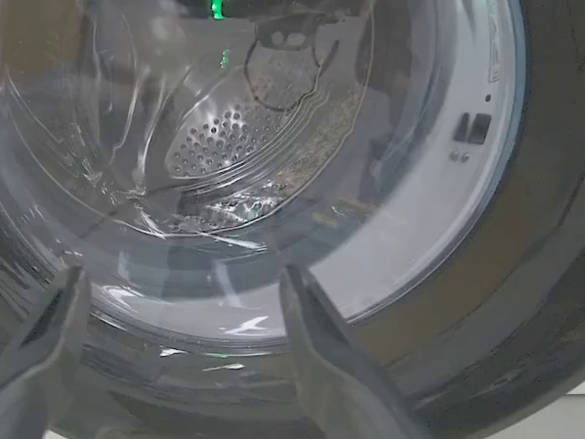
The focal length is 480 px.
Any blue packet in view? No.
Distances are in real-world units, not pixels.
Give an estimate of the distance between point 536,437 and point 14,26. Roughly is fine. 90 cm.
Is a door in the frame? Yes.
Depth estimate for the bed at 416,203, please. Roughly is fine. No bed in view, so I can't say.
